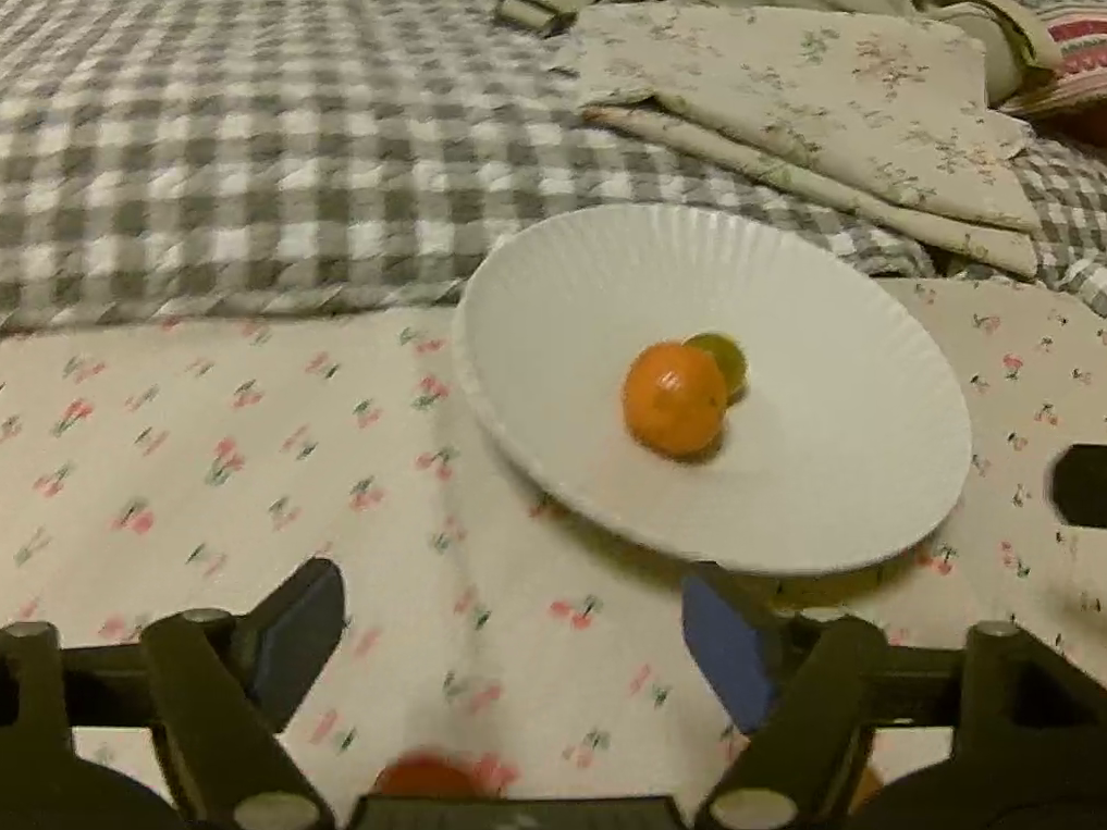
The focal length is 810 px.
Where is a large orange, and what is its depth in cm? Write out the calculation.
Position in the image: (673, 393)
Edges: (658, 451), (691, 346)
Span in pixels = √((691 − 658)² + (451 − 346)²) = 110 px
Real span ≈ 4.1 cm
Depth = focal length × real span ÷ span in pixels = 810 × 4.1 ÷ 110 = 30.2 cm
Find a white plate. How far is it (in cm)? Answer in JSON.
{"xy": [841, 461], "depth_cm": 31.0}
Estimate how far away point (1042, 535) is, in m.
0.302
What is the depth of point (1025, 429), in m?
0.347
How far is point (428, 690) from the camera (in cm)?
23.4
